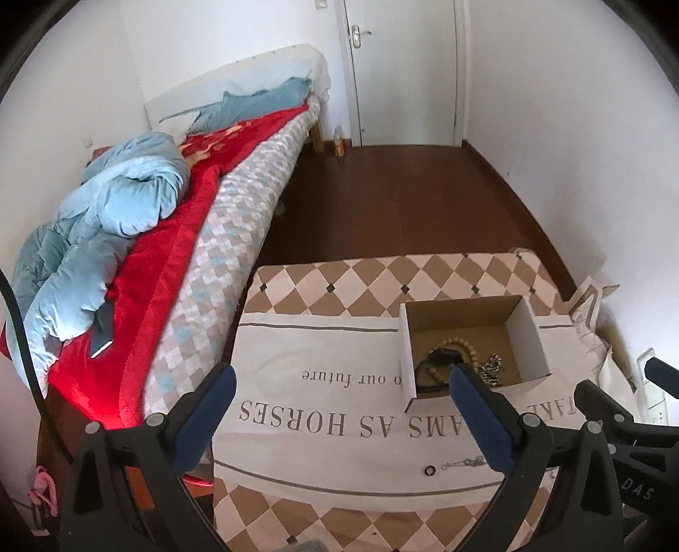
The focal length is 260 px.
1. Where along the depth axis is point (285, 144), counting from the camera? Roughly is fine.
From the viewpoint of this photo, point (285, 144) is 92 centimetres away.
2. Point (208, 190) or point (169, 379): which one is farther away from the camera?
Comparing how far point (208, 190) and point (169, 379) are from the camera, the farther is point (208, 190).
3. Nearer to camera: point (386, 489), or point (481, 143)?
Between point (386, 489) and point (481, 143), the lens is nearest to point (386, 489).
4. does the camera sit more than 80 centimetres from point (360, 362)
No.
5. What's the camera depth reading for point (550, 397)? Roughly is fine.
The depth of point (550, 397) is 26 centimetres.
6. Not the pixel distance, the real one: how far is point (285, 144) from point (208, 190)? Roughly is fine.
The estimated distance from point (208, 190) to point (285, 144) is 46 centimetres.
